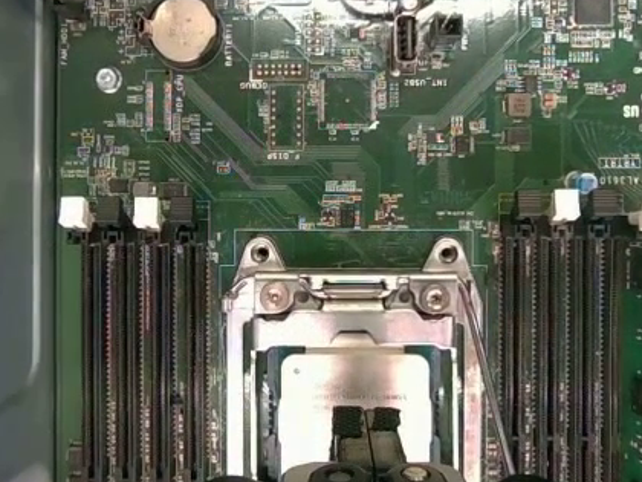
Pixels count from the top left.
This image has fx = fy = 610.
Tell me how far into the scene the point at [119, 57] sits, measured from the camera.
I'd estimate 0.181 meters.

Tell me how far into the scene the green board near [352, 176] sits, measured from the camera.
I'd estimate 0.181 meters.

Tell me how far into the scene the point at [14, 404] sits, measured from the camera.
I'd estimate 0.170 meters.

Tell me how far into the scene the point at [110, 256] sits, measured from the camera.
I'd estimate 0.182 meters.

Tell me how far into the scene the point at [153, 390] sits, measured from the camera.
I'd estimate 0.185 meters.

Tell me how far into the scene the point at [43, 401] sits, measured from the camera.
I'd estimate 0.184 meters.

